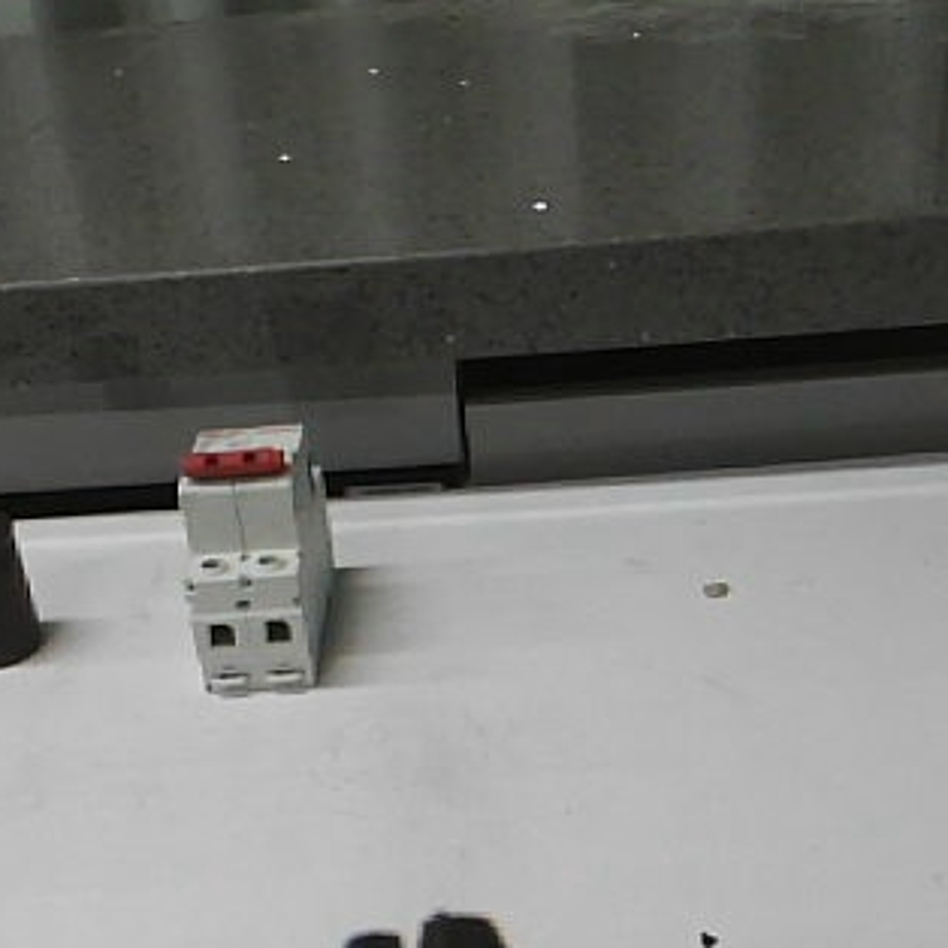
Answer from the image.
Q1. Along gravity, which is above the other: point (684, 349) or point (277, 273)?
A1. Point (277, 273) is higher.

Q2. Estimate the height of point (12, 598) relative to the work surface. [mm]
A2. Its height is 22 millimeters.

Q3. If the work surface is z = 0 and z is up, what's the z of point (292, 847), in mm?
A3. Its height is 0 millimeters.

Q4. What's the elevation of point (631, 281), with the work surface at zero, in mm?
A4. Its height is 80 millimeters.

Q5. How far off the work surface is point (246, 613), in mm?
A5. Its height is 28 millimeters.

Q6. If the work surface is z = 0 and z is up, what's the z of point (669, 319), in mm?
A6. Its height is 65 millimeters.

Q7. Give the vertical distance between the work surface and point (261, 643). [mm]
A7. Its height is 17 millimeters.

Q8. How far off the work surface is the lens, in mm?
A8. It's 254 millimeters up.

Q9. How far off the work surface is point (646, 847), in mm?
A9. Its height is 0 millimeters.

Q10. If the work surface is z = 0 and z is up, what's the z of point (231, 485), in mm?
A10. It's 63 millimeters up.

